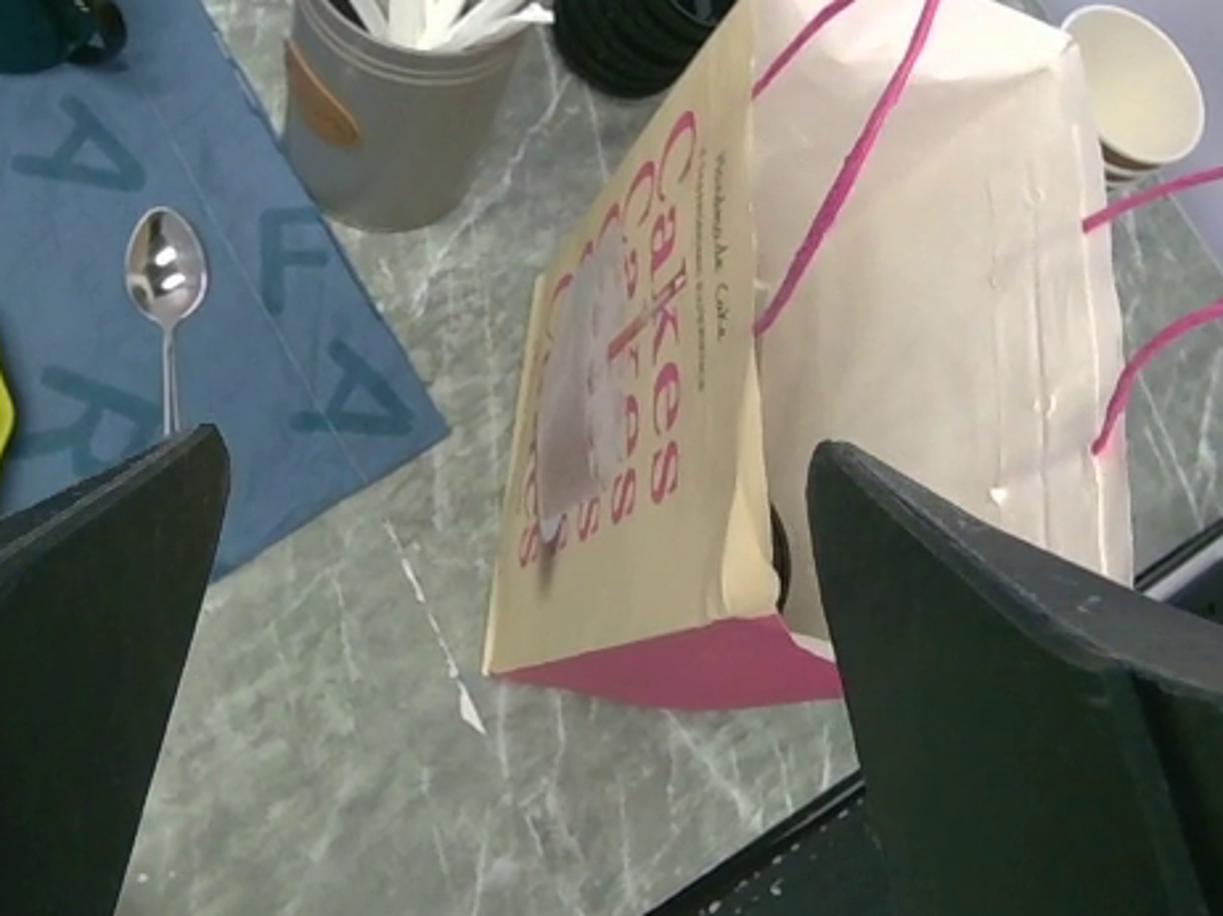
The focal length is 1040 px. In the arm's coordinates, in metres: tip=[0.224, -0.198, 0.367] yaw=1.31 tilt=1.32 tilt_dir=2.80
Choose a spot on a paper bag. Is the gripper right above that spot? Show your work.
Paper bag: pixel (943, 334)
Going straight down, the gripper lands at: (304, 687)
Offset right in the picture: about 0.202 m
Offset up in the picture: about 0.114 m
Picture right, in the arm's axes = (cos(yaw), sin(yaw)) = (cos(1.31), sin(1.31)) = (0.258, 0.966)
Picture up, in the arm's axes = (-sin(yaw), cos(yaw)) = (-0.966, 0.258)
Move = offset right * picture right + offset up * picture up = 0.202 * (0.258, 0.966) + 0.114 * (-0.966, 0.258) = (-0.058, 0.225) m
Target = tip + move = (0.224, -0.198) + (-0.058, 0.225) = (0.166, 0.027) m
Distance to move = sqrt((-0.058)^2 + 0.225^2) = 0.232 m
Lined up (within 0.02 m)? 0.232 >= 0.02, so no
